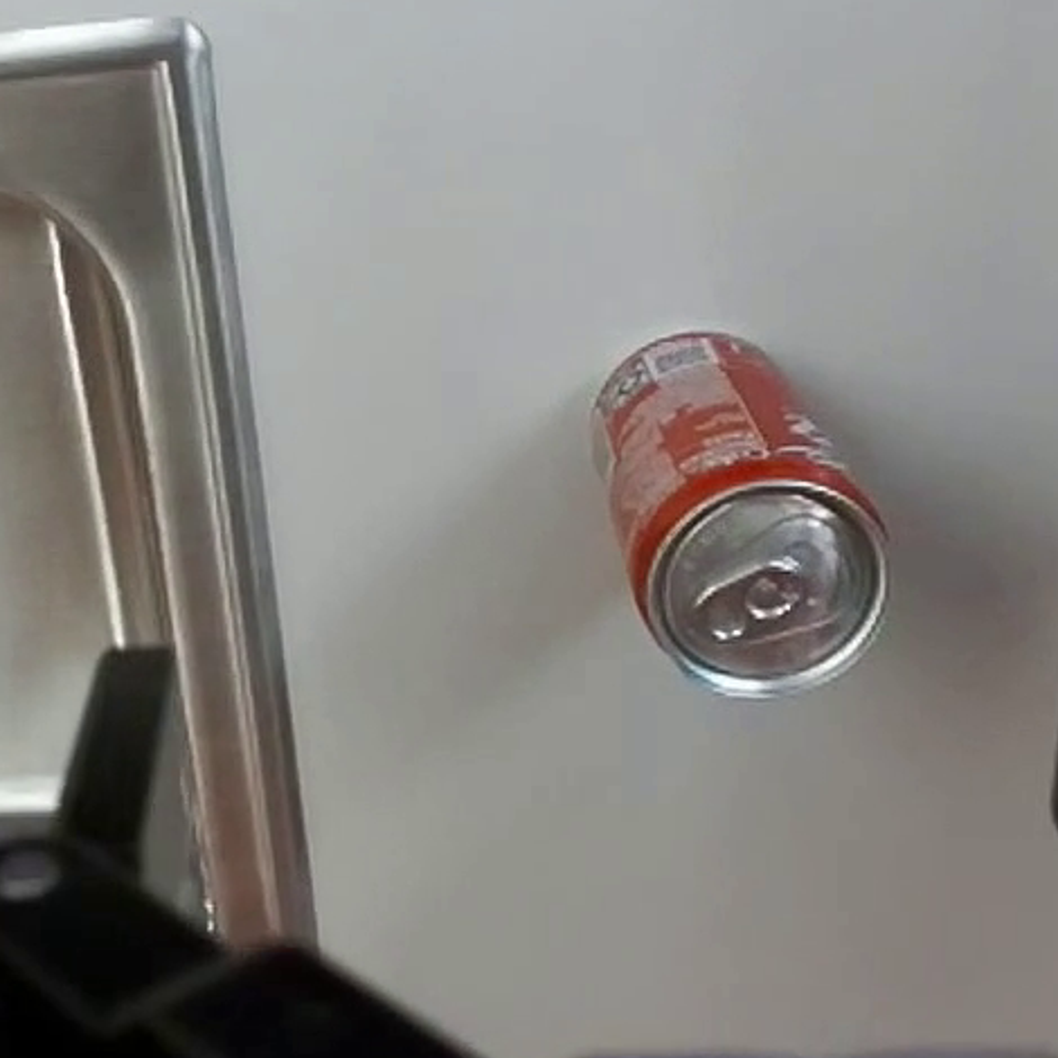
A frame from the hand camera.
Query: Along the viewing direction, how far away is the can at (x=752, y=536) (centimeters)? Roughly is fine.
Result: approximately 37 centimeters
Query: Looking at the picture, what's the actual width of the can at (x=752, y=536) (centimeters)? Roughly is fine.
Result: approximately 5 centimeters
